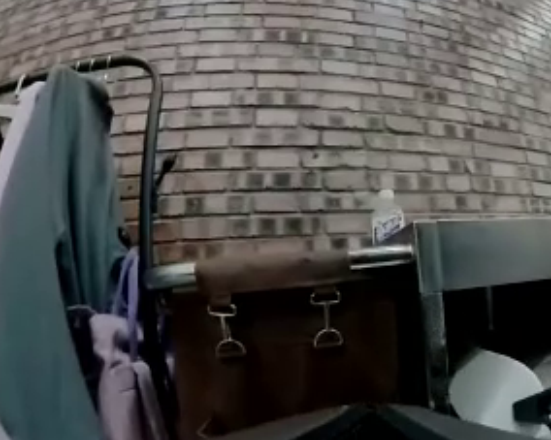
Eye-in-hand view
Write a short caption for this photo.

Clothes hang on a dark rack beside a brown hanging item with metal clips, in front of a brick wall.

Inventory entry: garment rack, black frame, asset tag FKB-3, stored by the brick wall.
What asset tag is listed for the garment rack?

The garment rack's asset tag is FKB-3.

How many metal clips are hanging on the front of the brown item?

Two

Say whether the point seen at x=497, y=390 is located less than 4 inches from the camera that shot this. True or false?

false

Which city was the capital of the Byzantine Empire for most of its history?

Constantinople

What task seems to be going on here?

It isn't clear, but the camera is facing a clothes rack and a brown item hung over a metal bar, so it may involve handling hanging items.

